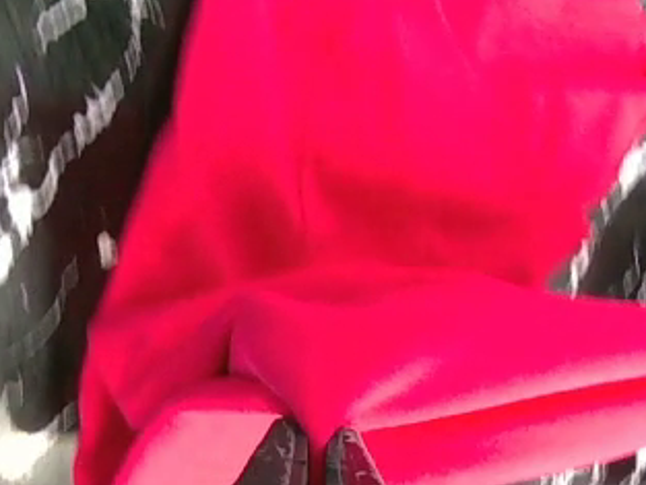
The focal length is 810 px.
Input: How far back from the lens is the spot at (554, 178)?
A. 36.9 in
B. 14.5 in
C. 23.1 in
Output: B
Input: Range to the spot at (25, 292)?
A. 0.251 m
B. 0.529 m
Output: A
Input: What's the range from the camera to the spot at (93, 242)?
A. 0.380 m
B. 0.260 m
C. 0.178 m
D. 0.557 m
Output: B
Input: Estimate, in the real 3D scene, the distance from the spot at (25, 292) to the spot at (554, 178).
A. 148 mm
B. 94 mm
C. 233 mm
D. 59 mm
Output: C
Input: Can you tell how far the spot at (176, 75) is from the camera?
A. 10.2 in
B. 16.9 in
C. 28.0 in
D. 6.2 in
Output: A
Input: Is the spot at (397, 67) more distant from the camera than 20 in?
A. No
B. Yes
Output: A
